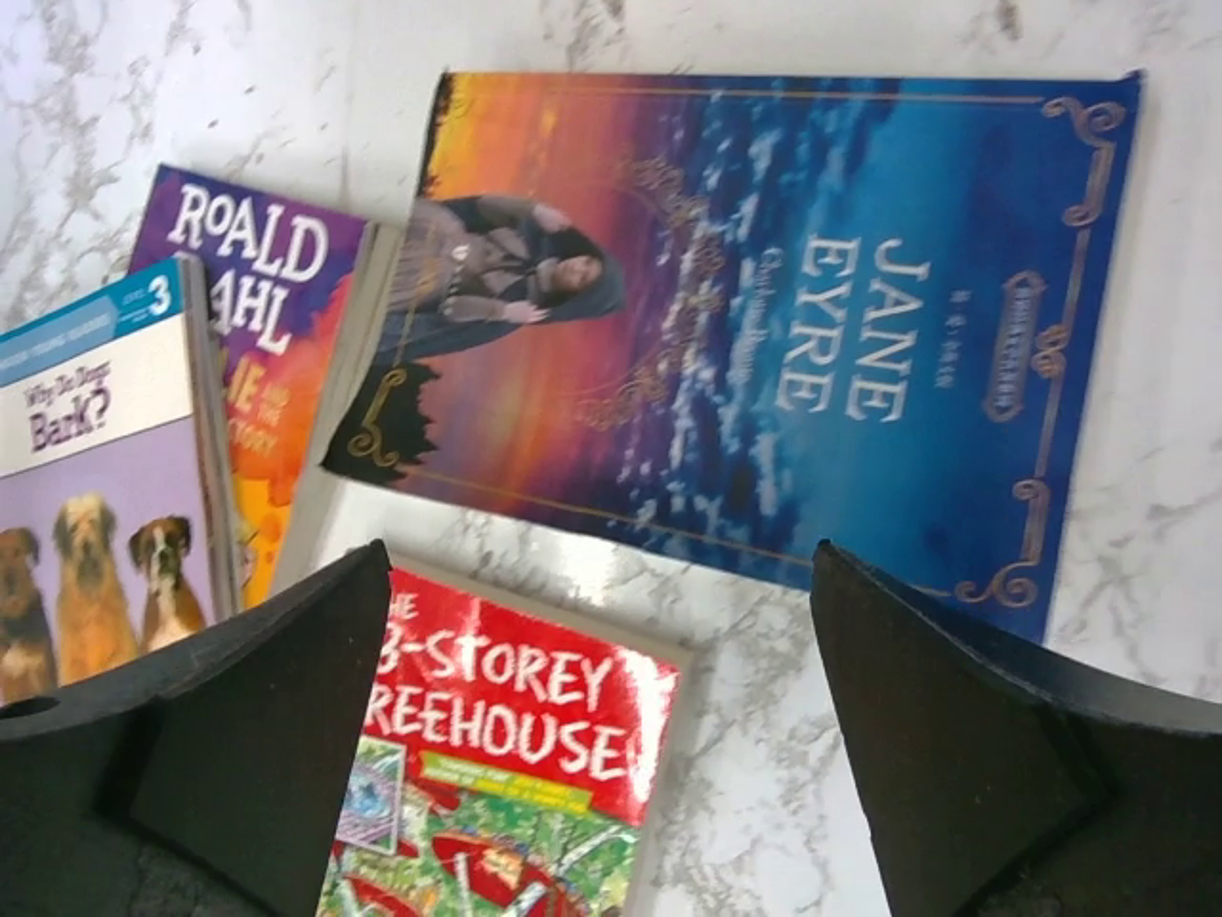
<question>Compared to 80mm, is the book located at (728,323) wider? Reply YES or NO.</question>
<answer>YES</answer>
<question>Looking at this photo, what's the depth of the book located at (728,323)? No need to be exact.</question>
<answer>Roughly 22cm.</answer>
